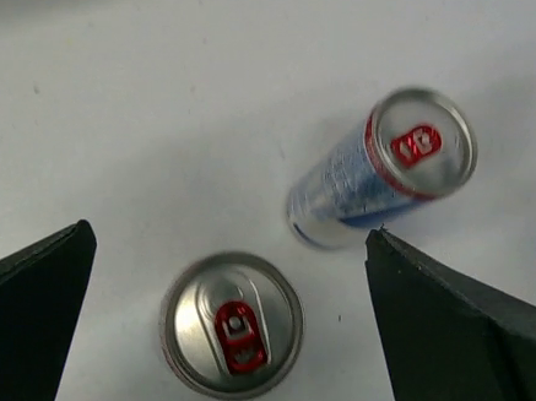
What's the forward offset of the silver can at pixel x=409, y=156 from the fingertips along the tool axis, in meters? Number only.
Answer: 0.062
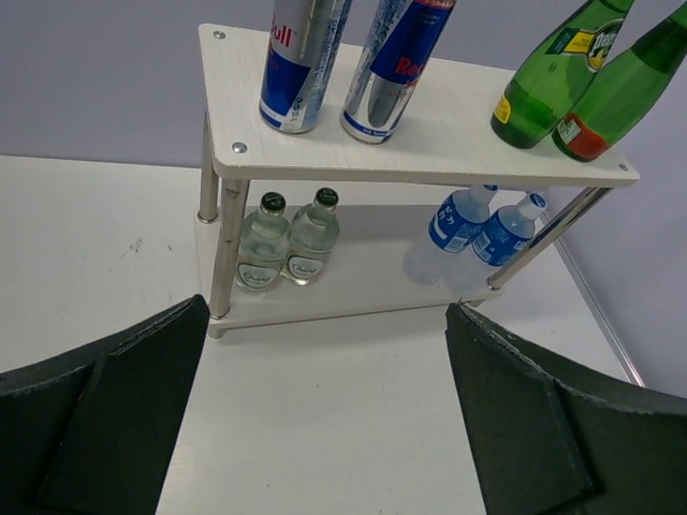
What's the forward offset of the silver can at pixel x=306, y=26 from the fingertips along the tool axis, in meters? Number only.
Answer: 0.224
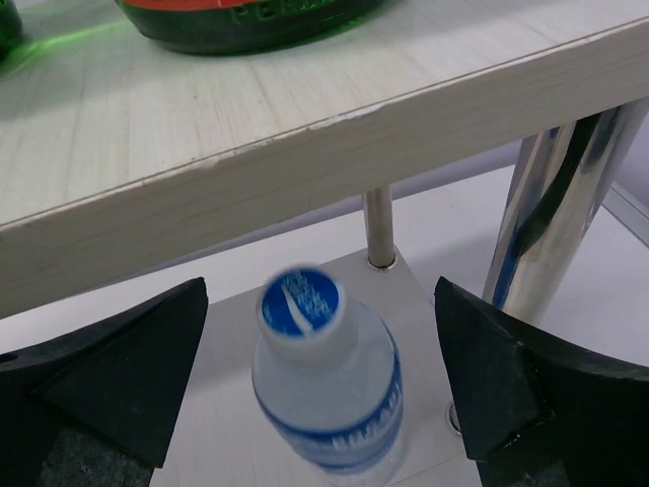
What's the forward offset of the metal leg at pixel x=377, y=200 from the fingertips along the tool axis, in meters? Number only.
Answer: 0.142
